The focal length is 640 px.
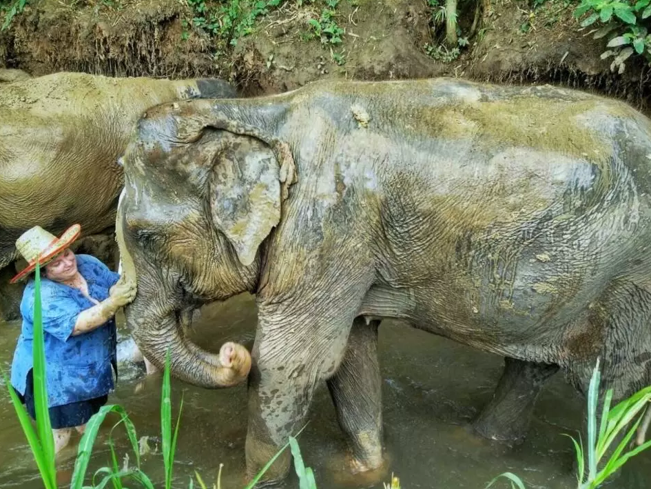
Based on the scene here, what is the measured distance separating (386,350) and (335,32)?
3008 mm

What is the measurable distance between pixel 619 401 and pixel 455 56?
12.4ft

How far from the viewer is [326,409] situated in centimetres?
375

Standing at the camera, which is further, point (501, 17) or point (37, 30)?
point (37, 30)

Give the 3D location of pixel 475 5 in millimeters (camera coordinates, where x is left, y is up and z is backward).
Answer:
(-1385, 2198, -5863)

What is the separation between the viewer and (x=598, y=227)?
2.38m

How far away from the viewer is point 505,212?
2413 mm

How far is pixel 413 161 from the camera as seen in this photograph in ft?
8.13

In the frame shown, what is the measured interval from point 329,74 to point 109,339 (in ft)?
11.4

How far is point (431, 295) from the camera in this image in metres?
2.67

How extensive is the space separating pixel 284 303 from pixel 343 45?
3.85m

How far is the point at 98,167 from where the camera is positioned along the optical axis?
16.2ft

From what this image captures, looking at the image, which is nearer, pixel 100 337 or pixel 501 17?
pixel 100 337

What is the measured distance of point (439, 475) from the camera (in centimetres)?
317

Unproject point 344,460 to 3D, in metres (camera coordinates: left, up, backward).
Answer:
(-0.10, -1.10, -3.26)

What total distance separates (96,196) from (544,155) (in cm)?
369

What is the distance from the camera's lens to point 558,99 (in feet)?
8.52

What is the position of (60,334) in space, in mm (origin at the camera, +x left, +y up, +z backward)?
(1177, -401, -2844)

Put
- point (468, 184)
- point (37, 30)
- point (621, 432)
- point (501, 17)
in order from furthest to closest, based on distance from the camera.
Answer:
1. point (37, 30)
2. point (501, 17)
3. point (621, 432)
4. point (468, 184)

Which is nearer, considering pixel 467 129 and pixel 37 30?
pixel 467 129

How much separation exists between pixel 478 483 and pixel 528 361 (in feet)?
2.12

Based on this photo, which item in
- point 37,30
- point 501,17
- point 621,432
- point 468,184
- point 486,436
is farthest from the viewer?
point 37,30

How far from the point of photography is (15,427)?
11.8 ft
